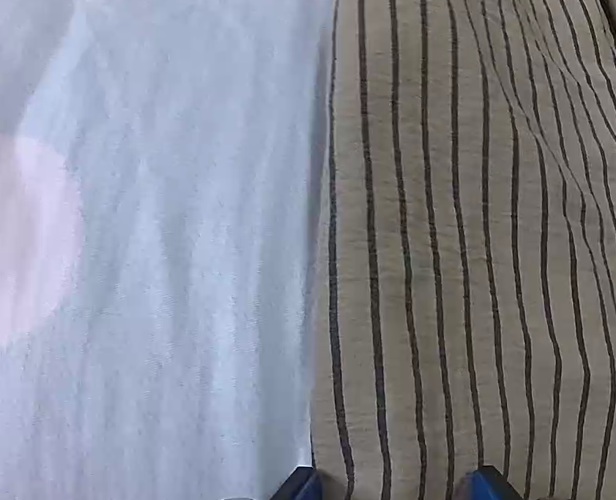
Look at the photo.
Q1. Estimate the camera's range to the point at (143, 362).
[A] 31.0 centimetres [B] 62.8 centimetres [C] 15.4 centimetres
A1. C

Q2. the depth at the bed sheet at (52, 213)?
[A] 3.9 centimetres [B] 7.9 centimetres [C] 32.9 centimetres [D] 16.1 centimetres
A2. D

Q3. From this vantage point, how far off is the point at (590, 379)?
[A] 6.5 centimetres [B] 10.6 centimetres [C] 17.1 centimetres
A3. C

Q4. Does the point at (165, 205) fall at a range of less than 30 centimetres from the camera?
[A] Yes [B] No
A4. A

